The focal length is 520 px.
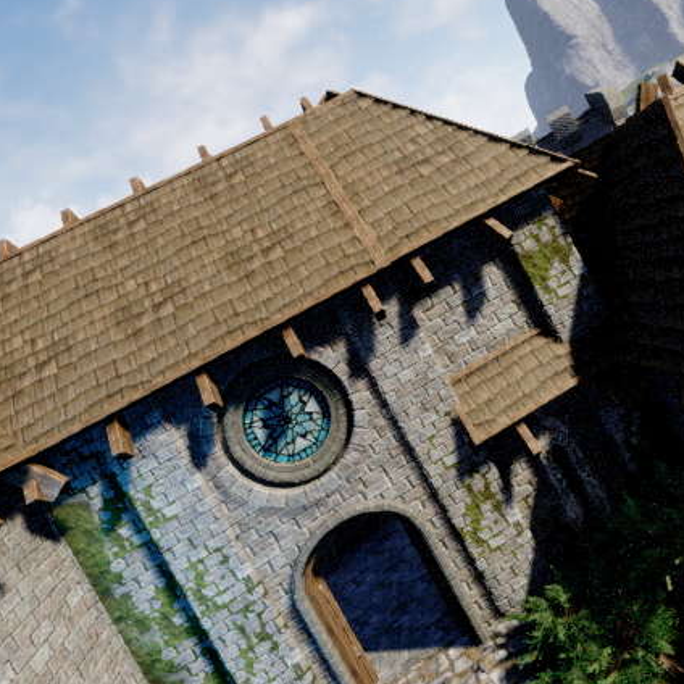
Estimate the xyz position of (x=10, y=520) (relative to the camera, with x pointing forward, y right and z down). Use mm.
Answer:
(7629, -4223, 2243)

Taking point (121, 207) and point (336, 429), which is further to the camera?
point (121, 207)

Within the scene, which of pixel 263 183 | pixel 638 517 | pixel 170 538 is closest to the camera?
pixel 638 517

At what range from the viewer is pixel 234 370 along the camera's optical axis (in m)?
8.03

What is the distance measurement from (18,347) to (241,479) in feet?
12.9

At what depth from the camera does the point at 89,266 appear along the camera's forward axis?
8.94m

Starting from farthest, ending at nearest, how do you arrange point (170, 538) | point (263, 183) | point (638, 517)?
point (263, 183) > point (170, 538) > point (638, 517)

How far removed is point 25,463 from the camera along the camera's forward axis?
754 centimetres

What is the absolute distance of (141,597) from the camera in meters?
8.42

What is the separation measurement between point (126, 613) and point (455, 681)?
489 centimetres

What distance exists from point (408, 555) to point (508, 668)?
436 cm

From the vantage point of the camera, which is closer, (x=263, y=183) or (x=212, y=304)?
(x=212, y=304)

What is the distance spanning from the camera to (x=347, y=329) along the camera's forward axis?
26.1ft

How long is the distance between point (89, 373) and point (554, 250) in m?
7.25

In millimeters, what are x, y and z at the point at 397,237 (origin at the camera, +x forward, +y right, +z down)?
(7705, 869, -1606)

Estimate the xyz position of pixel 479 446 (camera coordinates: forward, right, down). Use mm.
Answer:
(8115, 2197, 1605)

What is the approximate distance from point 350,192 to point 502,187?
8.02 ft

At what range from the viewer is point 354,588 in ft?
39.8

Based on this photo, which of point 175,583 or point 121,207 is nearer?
point 175,583

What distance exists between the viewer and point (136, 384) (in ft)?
25.5

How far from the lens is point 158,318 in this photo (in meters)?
8.16

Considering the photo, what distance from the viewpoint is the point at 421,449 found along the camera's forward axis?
8.10m

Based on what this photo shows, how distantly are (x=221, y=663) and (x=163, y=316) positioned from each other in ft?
17.1
